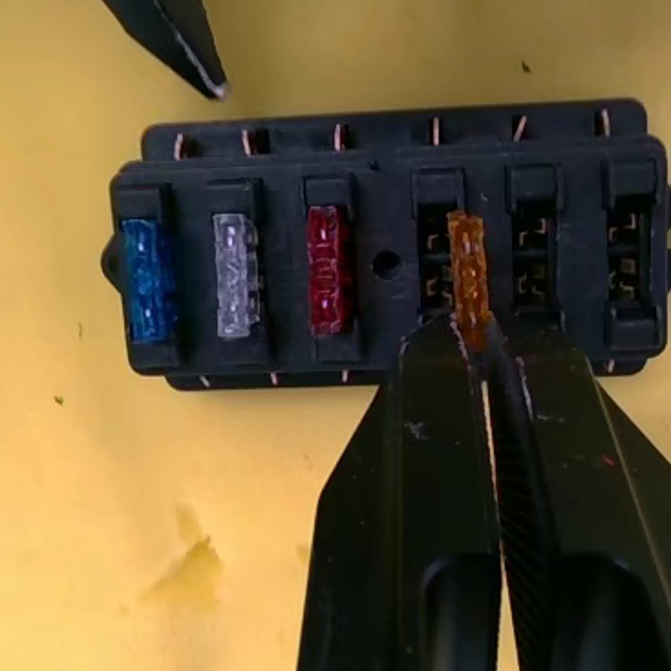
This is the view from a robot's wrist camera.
Q: If the blue fuse at pixel (147, 245) were nudged slightly rightward in the image, would it get farther sideways from the red fuse at pixel (330, 269)?
1) no 2) yes
A: 1
Q: Seen from the camera, does reaching the red fuse at pixel (330, 269) from its right put the hand between the orange fuse at pixel (468, 258) and the red fuse at pixel (330, 269)?
1) no 2) yes
A: 2
Q: Which of the blue fuse at pixel (147, 245) or the orange fuse at pixel (468, 258) would a right-to-left scan of the image pass over second?
1) the orange fuse 2) the blue fuse
A: 2
